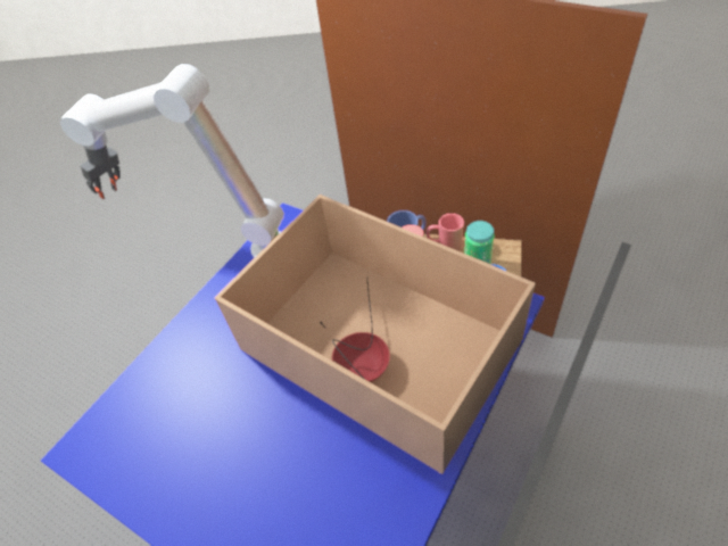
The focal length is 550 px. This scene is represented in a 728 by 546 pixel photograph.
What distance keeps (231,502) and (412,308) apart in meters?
0.635

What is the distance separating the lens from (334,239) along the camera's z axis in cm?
155.2

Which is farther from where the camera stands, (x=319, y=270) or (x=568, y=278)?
(x=568, y=278)

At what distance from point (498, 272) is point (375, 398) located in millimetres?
398

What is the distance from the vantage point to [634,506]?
1.714m

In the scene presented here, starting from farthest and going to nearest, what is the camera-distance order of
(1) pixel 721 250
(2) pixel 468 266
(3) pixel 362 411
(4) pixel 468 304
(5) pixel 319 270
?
(1) pixel 721 250 > (5) pixel 319 270 > (4) pixel 468 304 > (2) pixel 468 266 > (3) pixel 362 411

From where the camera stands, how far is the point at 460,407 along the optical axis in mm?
1047

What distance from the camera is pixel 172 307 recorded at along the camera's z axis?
2418mm

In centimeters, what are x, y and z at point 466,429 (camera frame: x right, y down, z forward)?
(22.5, 34.2, 120.4)

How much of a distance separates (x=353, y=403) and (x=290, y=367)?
18.3 cm

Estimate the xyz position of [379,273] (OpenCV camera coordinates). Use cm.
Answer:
(4.3, 0.2, 153.8)

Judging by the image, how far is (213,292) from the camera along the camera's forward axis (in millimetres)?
1565

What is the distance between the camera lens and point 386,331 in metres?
1.417

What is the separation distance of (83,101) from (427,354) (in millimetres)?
1085

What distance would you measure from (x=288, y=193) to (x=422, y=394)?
176.3 cm

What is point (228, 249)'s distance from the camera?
261.4 centimetres

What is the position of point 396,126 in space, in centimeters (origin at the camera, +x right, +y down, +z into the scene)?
(10.5, -47.2, 177.8)

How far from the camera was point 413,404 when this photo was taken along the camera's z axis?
1.280 meters

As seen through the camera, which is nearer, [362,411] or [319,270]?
[362,411]

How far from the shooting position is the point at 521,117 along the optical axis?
151.3 cm

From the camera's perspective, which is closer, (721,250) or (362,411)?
(362,411)

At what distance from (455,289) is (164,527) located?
0.844 metres

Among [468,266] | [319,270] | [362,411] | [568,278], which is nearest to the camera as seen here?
[362,411]
